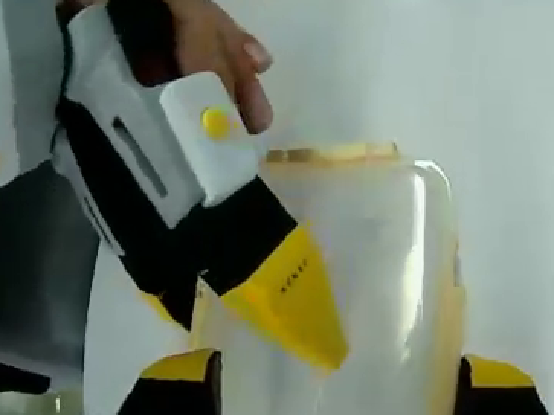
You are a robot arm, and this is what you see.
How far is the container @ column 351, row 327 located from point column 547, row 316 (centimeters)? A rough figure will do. 12 cm or so.
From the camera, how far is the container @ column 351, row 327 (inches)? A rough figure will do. 7 in.
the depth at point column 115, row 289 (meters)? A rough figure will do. 0.30 m from the camera.
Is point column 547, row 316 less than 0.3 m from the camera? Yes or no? yes
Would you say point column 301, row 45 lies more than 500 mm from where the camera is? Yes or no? no
